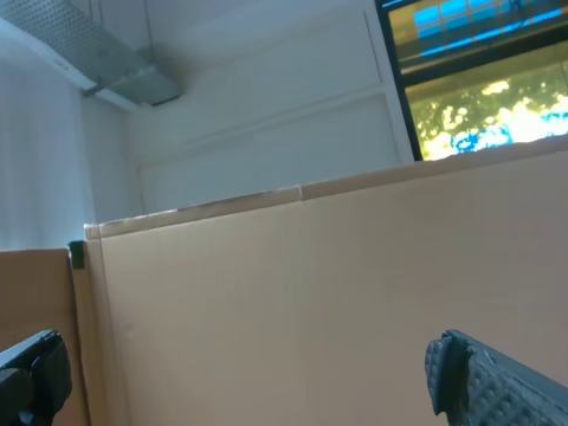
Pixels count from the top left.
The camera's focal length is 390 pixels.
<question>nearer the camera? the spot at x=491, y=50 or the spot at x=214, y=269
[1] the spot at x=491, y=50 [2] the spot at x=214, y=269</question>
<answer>2</answer>
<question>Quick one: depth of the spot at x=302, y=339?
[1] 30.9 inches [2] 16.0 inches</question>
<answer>1</answer>
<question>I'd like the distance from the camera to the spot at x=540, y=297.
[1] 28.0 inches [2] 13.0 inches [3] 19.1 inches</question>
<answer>1</answer>
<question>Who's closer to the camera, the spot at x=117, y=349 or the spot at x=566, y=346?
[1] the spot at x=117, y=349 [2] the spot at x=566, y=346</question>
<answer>2</answer>
